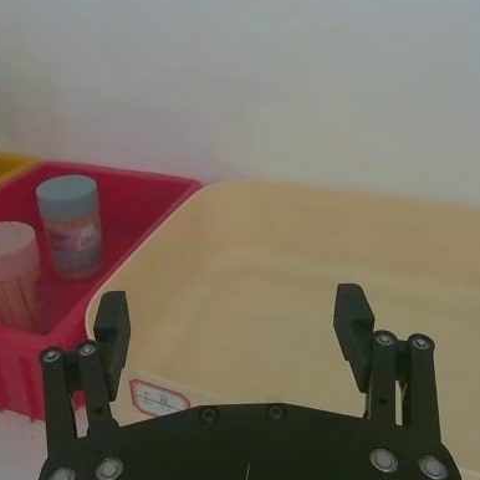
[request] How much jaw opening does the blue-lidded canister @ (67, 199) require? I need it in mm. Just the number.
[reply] 43
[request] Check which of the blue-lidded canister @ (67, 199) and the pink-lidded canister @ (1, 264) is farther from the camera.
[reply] blue-lidded canister
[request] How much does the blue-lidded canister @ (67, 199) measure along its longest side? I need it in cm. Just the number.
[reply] 8.8
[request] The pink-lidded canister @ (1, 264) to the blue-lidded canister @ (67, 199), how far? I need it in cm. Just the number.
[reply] 8.9
